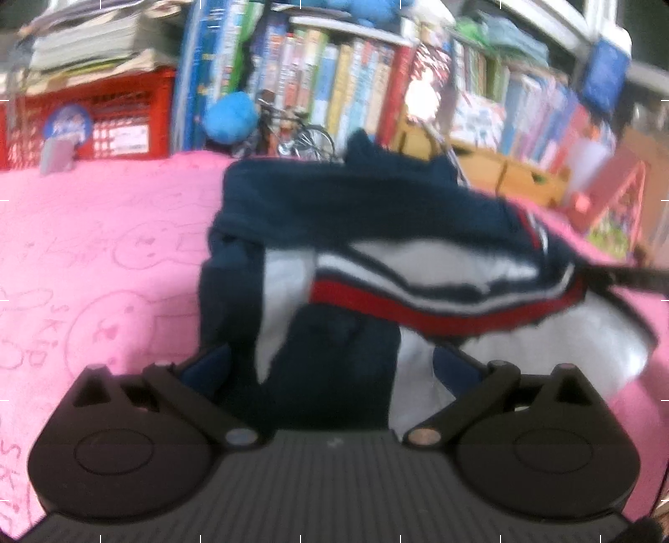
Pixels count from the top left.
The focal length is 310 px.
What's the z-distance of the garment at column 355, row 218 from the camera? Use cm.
The depth of the garment at column 355, row 218 is 27.4 cm.
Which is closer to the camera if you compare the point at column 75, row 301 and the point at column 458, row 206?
Of the point at column 75, row 301 and the point at column 458, row 206, the one in front from the camera's view is the point at column 75, row 301.
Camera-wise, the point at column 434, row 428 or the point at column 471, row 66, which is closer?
Looking at the point at column 434, row 428 and the point at column 471, row 66, the camera sits closer to the point at column 434, row 428.
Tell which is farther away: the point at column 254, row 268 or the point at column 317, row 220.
Of the two, the point at column 254, row 268 and the point at column 317, row 220, the farther is the point at column 317, row 220.
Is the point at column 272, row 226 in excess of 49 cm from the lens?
no
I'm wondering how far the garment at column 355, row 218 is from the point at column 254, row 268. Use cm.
In the real scene, the point at column 254, row 268 and the garment at column 355, row 218 are separated by 11.3 cm, point to point.
